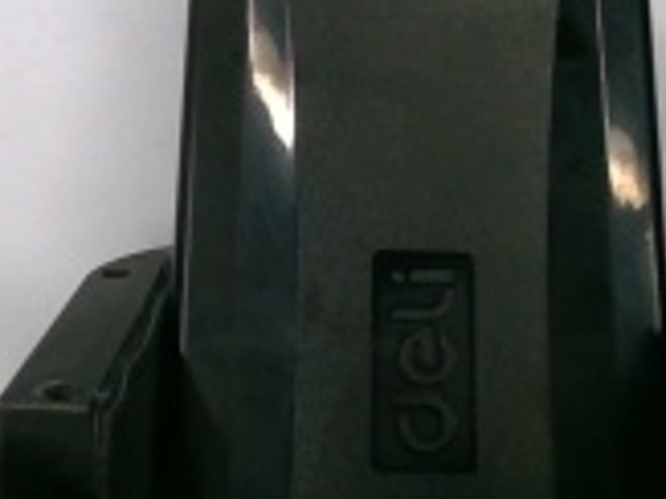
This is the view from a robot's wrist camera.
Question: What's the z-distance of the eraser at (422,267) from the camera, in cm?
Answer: It's 7.8 centimetres away.

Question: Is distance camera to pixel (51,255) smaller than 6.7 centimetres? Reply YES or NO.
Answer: NO

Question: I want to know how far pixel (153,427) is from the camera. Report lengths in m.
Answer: 0.074 metres.

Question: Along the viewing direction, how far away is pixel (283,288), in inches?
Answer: About 3.0 inches.

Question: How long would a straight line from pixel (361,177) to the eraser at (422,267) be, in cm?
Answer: Around 1.0 centimetres, point to point.

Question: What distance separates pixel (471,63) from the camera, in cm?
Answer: 8.2 centimetres or so.

